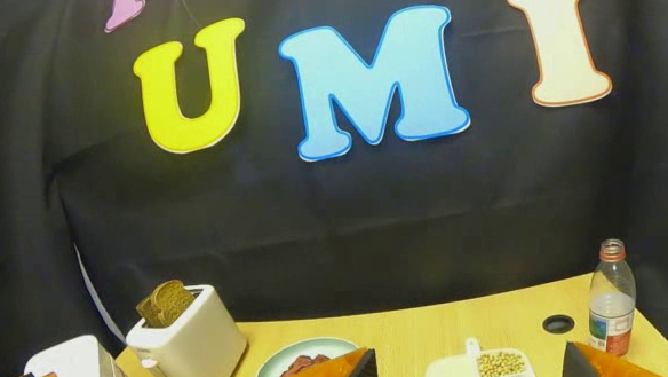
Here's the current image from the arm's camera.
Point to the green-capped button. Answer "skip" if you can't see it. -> skip
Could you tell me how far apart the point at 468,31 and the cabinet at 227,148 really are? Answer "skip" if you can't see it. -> skip
